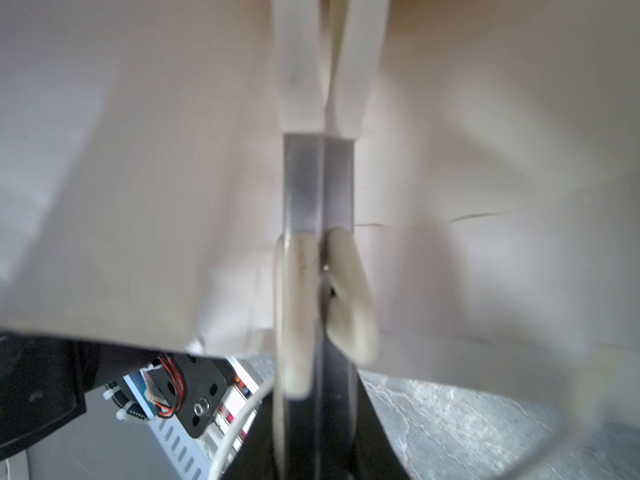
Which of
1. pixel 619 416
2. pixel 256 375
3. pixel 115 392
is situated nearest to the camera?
pixel 619 416

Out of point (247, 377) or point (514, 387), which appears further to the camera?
point (247, 377)

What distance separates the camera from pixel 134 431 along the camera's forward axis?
283mm

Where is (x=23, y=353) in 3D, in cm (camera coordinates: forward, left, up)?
(14.1, 15.8, -5.6)

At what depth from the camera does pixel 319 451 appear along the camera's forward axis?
0.06 metres

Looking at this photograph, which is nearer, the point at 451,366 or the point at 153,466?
the point at 451,366

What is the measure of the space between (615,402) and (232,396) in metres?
0.24

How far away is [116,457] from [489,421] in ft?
1.21

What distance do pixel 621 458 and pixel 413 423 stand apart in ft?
0.30

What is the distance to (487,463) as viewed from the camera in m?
0.15

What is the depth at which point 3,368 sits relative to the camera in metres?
0.14

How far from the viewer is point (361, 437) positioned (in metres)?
0.06

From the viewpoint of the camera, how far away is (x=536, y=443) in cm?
14.4

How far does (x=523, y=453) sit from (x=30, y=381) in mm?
262

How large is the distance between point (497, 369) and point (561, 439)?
38 mm

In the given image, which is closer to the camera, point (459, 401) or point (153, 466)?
point (459, 401)

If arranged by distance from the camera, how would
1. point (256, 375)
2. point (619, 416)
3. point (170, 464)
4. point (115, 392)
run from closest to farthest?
point (619, 416) → point (256, 375) → point (170, 464) → point (115, 392)

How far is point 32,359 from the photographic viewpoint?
14.3 centimetres

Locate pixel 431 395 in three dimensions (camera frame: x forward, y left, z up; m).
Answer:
(0.165, -0.066, -0.086)

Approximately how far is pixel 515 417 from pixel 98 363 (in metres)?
0.24

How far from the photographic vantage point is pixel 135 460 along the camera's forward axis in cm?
28.2

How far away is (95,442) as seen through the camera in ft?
1.02

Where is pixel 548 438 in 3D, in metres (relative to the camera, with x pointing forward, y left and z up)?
(0.142, -0.116, -0.094)
